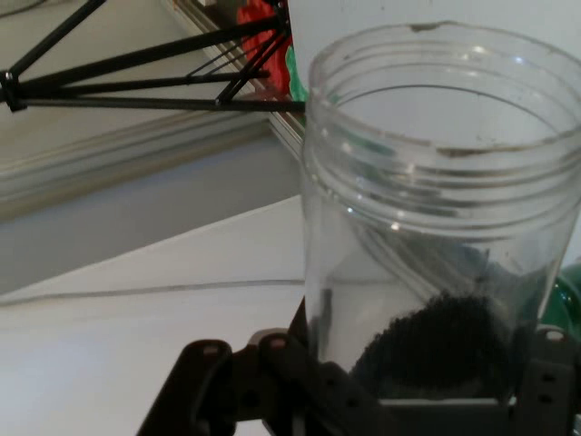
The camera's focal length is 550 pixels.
Say the depth of the surface at (97, 21). Give it in centimeters. Leave out the unit.
208.8
Depth-wise, the surface at (98, 73) or the surface at (47, 351): which comes first?
surface at (47, 351)
How far from the camera would you say the surface at (198, 304) is in centimeters? Leave out the unit.
75.7
If I'm looking through this camera, how far away is the surface at (43, 173) in centimeters? Leave out the unit.
100.8
